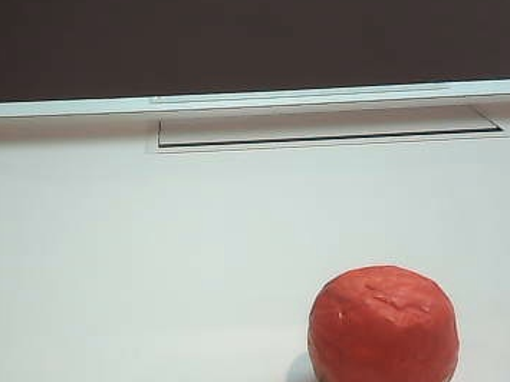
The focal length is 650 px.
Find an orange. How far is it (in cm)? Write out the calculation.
Pixel: (382, 338)
Endpoints: (308, 339), (459, 339)
Apparent size = 459 − 308 = 151 px
Actual size ≈ 7.1 cm
Depth = focal length × actual size / apparent size = 650 × 7.1 / 151 = 30.6 cm
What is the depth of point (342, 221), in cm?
53.6
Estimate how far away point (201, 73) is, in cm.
80.3
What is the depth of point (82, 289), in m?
0.460
